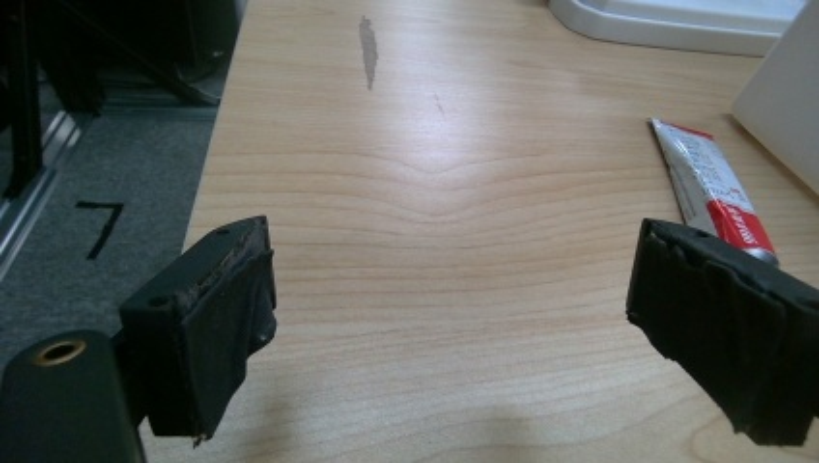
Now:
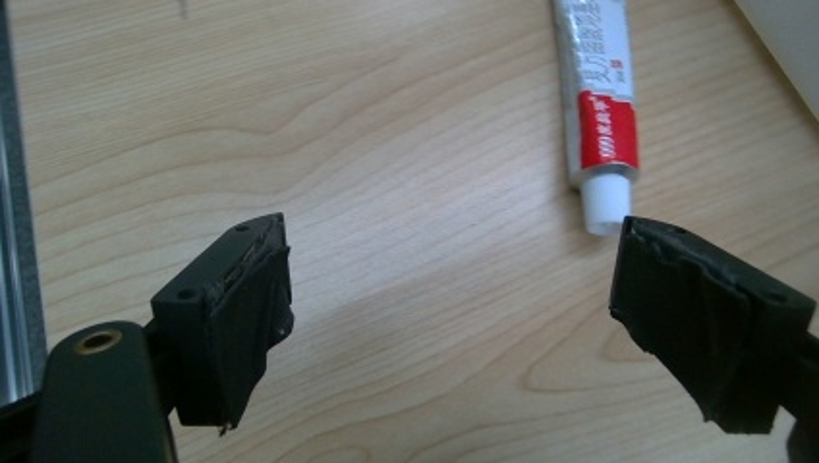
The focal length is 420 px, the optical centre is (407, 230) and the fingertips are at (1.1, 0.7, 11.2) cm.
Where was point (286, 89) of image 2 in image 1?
[448, 150]
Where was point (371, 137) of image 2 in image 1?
[520, 199]
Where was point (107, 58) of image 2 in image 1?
[302, 95]
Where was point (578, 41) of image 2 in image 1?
[698, 171]
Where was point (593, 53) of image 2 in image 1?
[713, 179]
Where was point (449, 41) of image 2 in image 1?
[581, 155]
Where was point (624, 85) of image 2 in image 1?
[746, 204]
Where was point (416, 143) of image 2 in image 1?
[559, 212]
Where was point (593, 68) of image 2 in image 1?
[718, 187]
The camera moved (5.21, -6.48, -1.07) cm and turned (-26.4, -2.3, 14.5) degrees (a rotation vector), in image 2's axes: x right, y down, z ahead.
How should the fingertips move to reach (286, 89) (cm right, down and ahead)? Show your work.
In image 1: (448, 150)
Lens distortion: small
With the camera's turn undone = (448, 150) rotated by (26.4, 2.3, -14.5) degrees = (422, -100)
Parallax in y = -100 - 89 = -189 px
Pixels from centre = -100 - 230 = -330 px
Depth = (focal length * move down - pixels from centre * move ahead) / parallax = (420 * (-6.48) - (-330) * (-1.07)) / (-189) = (-2721.6 - 353.1) / (-189) = -3074.7 / (-189) = 16.3 cm
Right of the camera = (x - centre x) * depth / focal length = (286 - 407) * 16.3 / 420 = -4.7 cm
Down from the camera = (y - centre y) * depth / focal length = (89 - 230) * 16.3 / 420 = -5.5 cm
From the fingertips = (right, down, depth) - fingertips = (-4.7, -5.5, 16.3) - (1.1, 0.7, 11.2) = (-5.8, -6.2, 5.1) cm
Between the fingers? no
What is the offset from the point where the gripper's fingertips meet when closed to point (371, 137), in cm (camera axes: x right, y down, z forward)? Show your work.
In image 1: (520, 199)
Lens distortion: small
With the camera's turn undone = (520, 199) rotated by (26.4, 2.3, -14.5) degrees = (519, -56)
Parallax in y = -56 - 137 = -193 px
Pixels from centre = -56 - 230 = -286 px
Depth = (focal length * move down - pixels from centre * move ahead) / parallax = (420 * (-6.48) - (-286) * (-1.07)) / (-193) = (-2721.6 - 306.02) / (-193) = -3027.62 / (-193) = 15.7 cm
Right of the camera = (x - centre x) * depth / focal length = (371 - 407) * 15.7 / 420 = -1.3 cm
Down from the camera = (y - centre y) * depth / focal length = (137 - 230) * 15.7 / 420 = -3.5 cm
From the fingertips = (right, down, depth) - fingertips = (-1.3, -3.5, 15.7) - (1.1, 0.7, 11.2) = (-2.4, -4.2, 4.5) cm
Between the fingers? no
